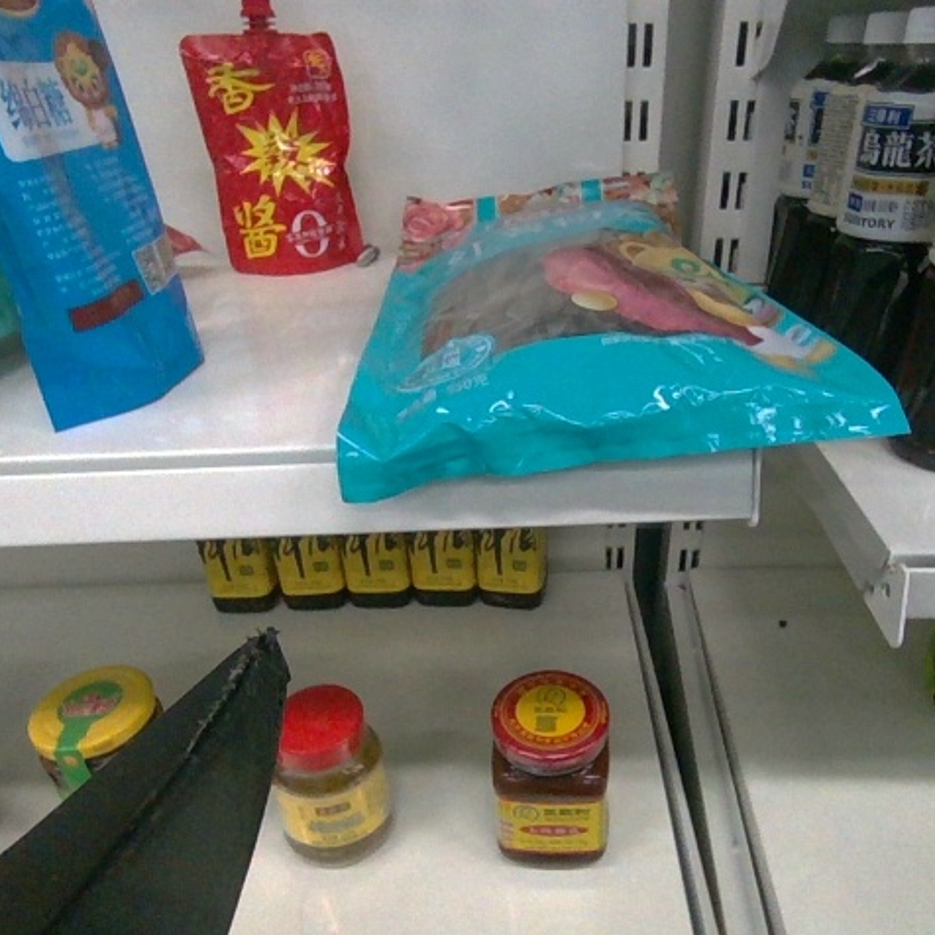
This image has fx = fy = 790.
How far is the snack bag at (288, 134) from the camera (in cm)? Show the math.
Real span ≈ 9.5 cm
Edge pixels: (208, 154), (348, 120)
Apparent span = √((348 − 208)² + (154 − 120)²) = 144 px
Distance = focal length × real span ÷ apparent span = 790 × 9.5 ÷ 144 = 52.1 cm
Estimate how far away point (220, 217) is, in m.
0.580
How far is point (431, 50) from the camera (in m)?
0.545
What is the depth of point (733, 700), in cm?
63.0
